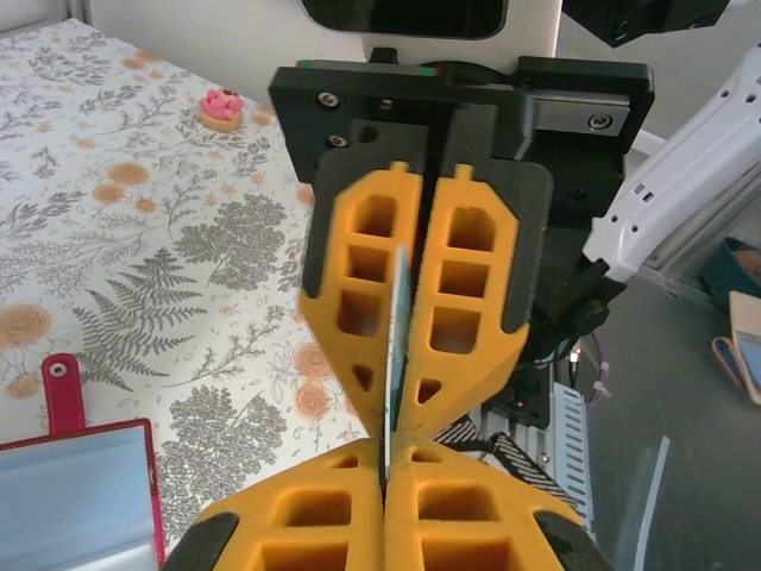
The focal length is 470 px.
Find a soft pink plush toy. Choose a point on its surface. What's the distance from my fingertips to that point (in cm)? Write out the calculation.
Where the fingertips would meet: pixel (385, 460), depth: about 9.3 cm
Soft pink plush toy: pixel (222, 104), depth: about 61.3 cm
Forward = object depth - fingertip depth = 61.3 - 9.3 = 52.0 cm
Right of the fingertips: about -20.3 cm
Down from the fingertips: about -27.4 cm
Distance = sqrt(forward^2 + right^2 + down^2) = sqrt(52.0^2 + (-20.3)^2 + (-27.4)^2) = 62.2 cm
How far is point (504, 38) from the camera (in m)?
0.116
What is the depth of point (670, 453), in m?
0.492
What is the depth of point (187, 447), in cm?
34.3
